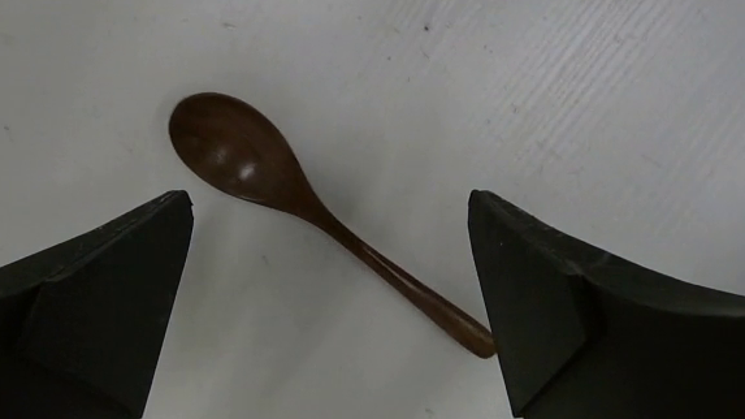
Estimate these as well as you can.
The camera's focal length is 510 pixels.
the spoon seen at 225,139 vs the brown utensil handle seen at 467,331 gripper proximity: The spoon
